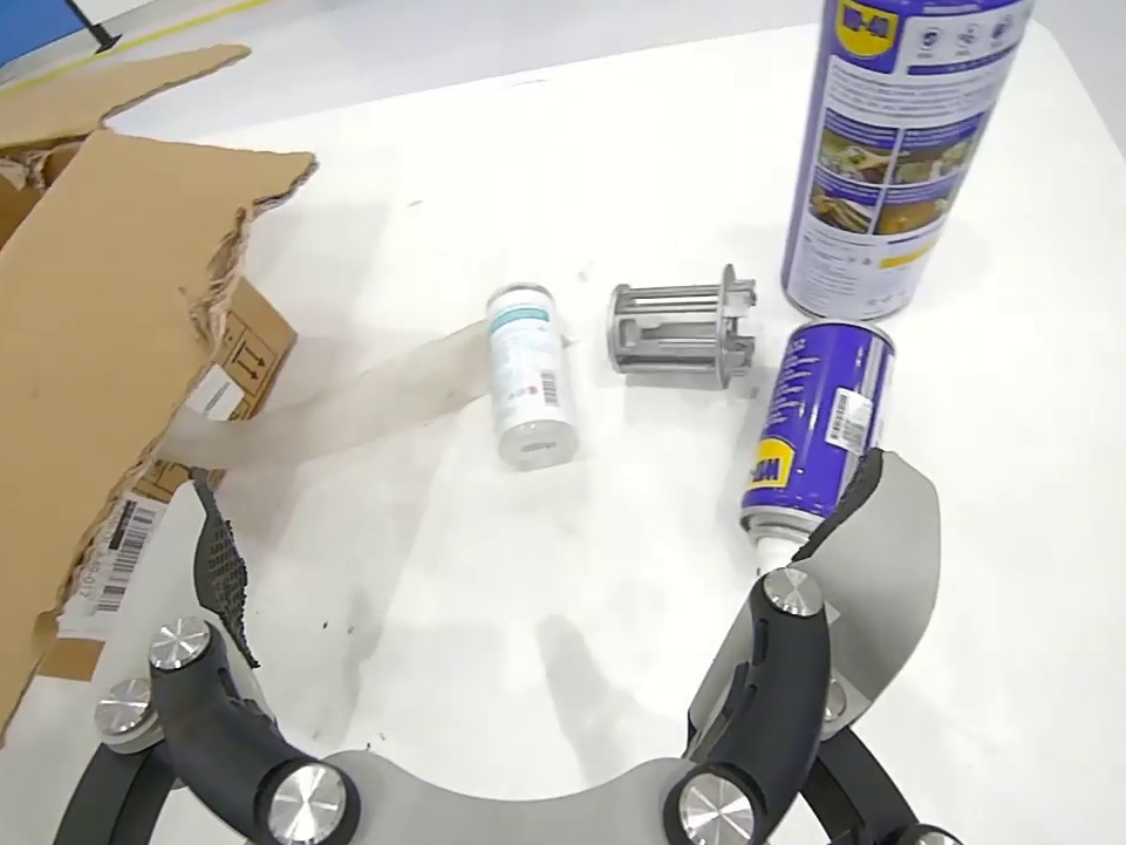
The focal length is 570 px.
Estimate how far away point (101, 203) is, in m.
0.233
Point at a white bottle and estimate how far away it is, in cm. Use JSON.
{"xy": [532, 376], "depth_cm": 27.9}
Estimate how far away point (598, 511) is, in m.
0.273
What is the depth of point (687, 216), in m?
0.344
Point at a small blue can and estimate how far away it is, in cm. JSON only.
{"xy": [817, 427], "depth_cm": 21.4}
